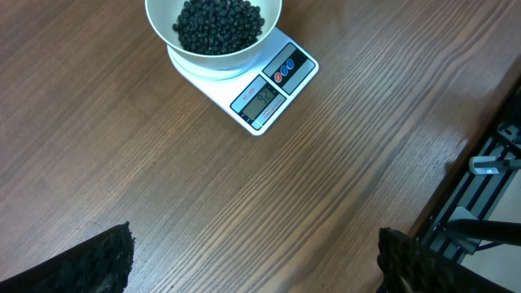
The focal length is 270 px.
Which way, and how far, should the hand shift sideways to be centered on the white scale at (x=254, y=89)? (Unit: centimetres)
left: 1.0 cm

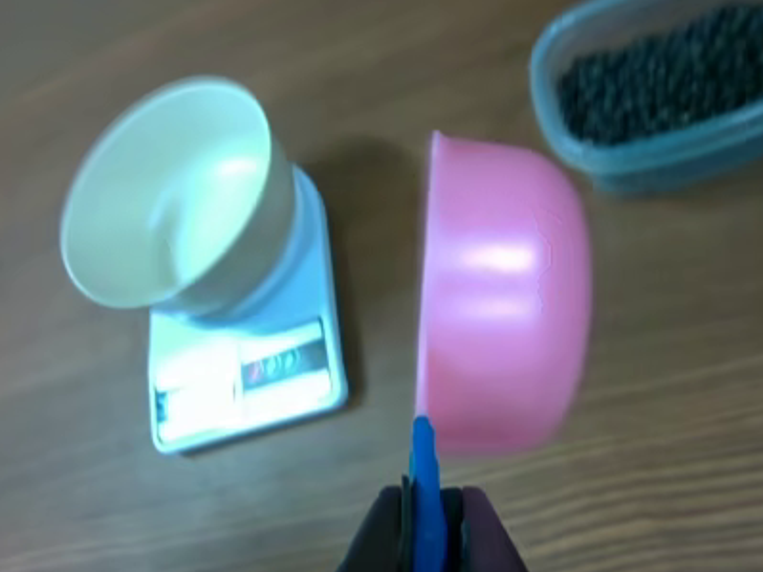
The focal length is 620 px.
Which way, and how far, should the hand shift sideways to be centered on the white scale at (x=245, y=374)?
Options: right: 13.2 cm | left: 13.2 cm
left: 13.2 cm

